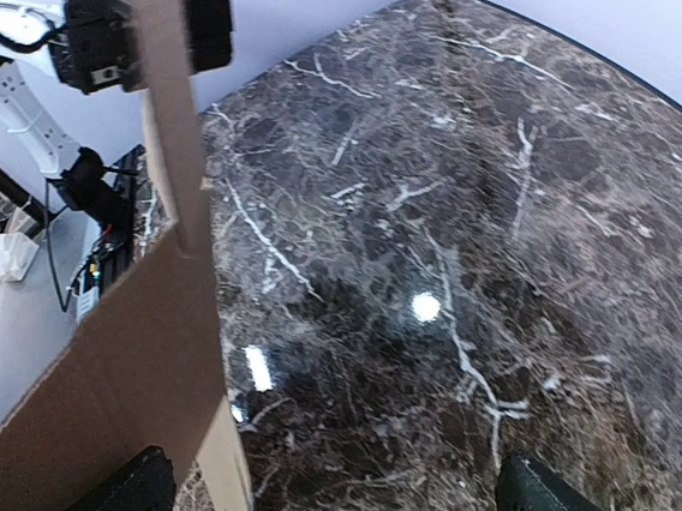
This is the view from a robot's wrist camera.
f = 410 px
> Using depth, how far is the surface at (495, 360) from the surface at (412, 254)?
0.128 meters
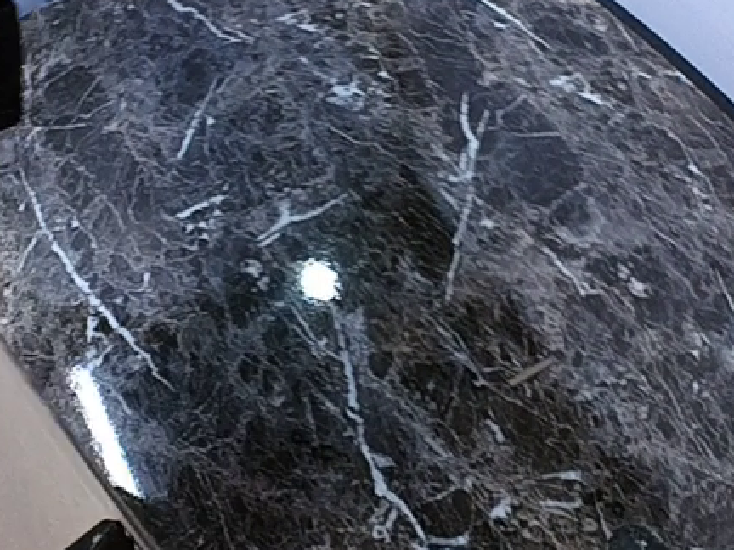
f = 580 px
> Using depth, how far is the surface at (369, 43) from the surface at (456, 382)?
0.291 meters
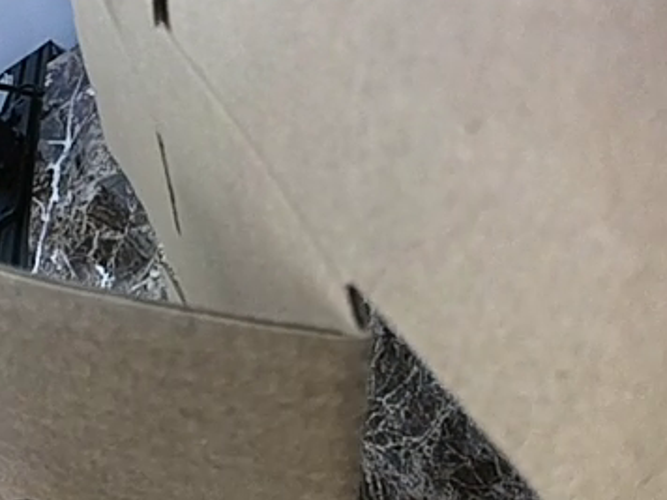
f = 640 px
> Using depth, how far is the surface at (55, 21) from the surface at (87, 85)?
0.185 meters
